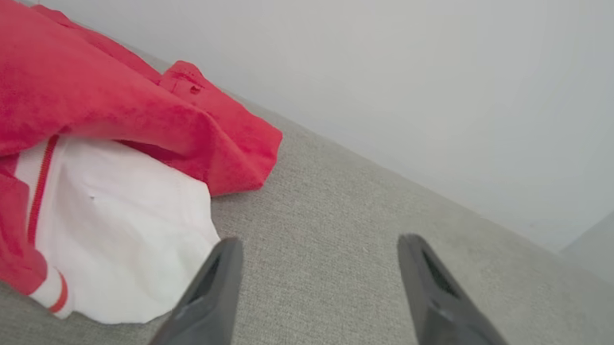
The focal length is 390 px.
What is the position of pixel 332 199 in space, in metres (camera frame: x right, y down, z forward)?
(0.022, 0.025, 0.347)

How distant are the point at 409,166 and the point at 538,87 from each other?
0.230m

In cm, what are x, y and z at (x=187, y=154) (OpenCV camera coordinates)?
(-7.4, -1.1, 24.6)

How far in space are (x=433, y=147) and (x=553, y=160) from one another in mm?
221

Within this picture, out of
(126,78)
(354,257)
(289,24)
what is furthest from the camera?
(289,24)

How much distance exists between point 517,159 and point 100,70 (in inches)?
25.81

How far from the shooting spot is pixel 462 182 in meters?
0.691

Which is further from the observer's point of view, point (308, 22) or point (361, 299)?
point (308, 22)

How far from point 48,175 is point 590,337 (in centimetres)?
49.1

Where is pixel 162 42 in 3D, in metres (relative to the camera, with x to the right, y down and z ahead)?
(-0.198, -0.178, 0.552)

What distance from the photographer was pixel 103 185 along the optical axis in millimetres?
218

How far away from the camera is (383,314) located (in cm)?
26.7

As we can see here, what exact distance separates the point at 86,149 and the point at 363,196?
0.239 m

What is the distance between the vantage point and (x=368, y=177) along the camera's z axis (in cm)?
41.5

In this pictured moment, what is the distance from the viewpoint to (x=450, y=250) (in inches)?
14.79

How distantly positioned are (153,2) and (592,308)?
0.662 meters

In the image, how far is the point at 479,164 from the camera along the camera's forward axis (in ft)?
2.203

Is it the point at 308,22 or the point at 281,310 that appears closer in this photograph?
the point at 281,310

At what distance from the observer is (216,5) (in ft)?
1.730

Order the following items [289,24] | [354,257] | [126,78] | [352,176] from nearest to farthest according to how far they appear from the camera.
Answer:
1. [126,78]
2. [354,257]
3. [352,176]
4. [289,24]

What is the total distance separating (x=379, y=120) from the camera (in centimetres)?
62.2

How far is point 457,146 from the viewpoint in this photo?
0.650m

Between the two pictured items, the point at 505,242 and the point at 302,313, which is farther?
the point at 505,242
